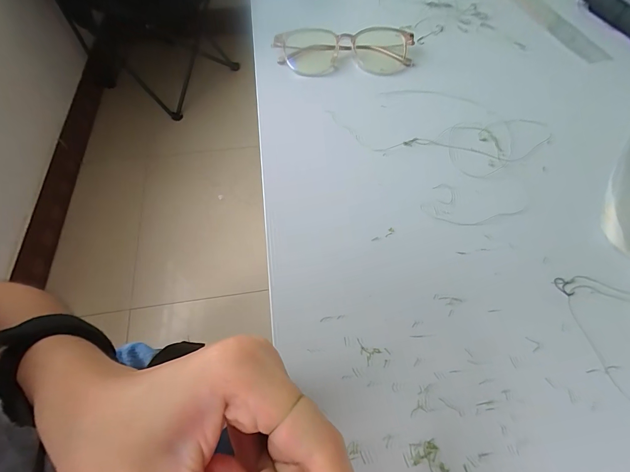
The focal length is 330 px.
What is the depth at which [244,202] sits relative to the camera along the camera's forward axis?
1.08m

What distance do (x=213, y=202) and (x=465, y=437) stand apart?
106.4 centimetres

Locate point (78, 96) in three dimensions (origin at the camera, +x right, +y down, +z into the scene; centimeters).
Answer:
(-84.9, -50.2, 118.0)

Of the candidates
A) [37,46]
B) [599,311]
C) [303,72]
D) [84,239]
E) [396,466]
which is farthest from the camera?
[84,239]

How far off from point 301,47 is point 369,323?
0.865 ft

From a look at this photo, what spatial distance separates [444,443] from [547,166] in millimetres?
221

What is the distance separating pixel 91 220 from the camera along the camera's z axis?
1241mm

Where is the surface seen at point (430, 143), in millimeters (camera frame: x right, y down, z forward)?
(95, -76, 270)

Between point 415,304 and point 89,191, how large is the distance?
4.485ft

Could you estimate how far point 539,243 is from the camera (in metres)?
0.23

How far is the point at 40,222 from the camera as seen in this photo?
112.7 centimetres

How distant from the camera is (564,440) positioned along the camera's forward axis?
17.5 cm

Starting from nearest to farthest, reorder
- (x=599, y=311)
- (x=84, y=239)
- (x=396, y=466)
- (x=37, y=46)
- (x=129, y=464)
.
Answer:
(x=129, y=464), (x=396, y=466), (x=599, y=311), (x=37, y=46), (x=84, y=239)

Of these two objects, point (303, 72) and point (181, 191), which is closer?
point (303, 72)

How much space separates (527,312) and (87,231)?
143.8 centimetres

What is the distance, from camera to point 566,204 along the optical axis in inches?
9.58

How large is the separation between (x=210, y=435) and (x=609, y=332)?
23.6 cm

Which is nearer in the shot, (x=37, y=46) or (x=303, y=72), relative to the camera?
(x=303, y=72)

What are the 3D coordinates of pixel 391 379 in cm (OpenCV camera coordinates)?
(4.4, 8.2, 18.8)

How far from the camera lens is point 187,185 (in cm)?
115.4

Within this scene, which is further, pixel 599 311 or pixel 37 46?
pixel 37 46

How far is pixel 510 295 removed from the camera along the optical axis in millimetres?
213

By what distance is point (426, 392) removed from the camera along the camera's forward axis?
0.18 metres
